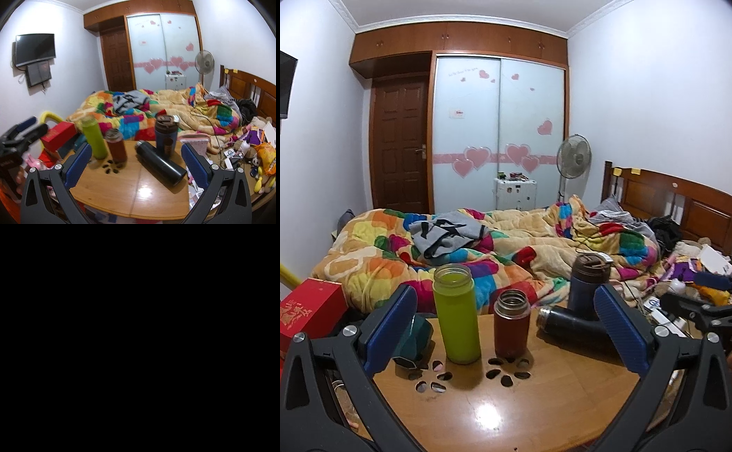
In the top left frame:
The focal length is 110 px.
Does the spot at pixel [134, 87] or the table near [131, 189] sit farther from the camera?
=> spot at pixel [134, 87]
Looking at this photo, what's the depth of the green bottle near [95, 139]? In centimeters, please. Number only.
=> 36.2
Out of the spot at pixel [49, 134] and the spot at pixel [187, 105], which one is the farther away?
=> spot at pixel [187, 105]
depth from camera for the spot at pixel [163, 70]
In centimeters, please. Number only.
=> 207.6
